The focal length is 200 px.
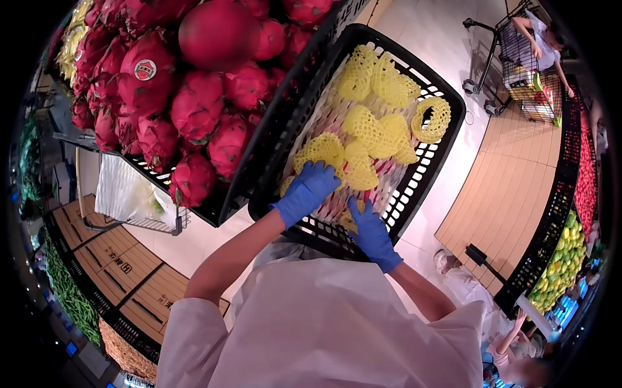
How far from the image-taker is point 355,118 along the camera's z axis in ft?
1.23

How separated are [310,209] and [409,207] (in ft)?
0.76

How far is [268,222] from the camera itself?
351 mm

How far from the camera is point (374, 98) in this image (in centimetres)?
40.6

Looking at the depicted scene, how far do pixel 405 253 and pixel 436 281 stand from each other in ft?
1.43

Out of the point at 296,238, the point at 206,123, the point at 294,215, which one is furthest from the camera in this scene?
the point at 296,238

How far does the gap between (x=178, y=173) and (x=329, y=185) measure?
28.2 centimetres

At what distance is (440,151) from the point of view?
37.5 cm

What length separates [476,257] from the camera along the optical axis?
84.9 centimetres

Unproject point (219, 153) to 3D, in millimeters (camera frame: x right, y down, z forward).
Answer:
(-138, -69, 278)

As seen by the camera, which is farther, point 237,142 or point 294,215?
point 294,215

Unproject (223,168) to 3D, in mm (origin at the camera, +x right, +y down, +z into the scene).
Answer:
(-138, -48, 296)

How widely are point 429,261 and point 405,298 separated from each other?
1392 millimetres

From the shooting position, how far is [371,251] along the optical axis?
411 millimetres

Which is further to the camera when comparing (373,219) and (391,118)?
(373,219)

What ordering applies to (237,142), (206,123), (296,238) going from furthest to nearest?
1. (296,238)
2. (237,142)
3. (206,123)

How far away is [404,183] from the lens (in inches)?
18.26

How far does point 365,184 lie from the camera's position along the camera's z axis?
395mm

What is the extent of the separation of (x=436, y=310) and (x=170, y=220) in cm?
90.8

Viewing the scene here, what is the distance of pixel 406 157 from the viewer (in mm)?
410

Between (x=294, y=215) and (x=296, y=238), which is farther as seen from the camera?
(x=296, y=238)

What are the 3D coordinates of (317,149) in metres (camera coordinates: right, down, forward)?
(0.019, -0.114, 0.455)

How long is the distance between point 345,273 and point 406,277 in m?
0.14
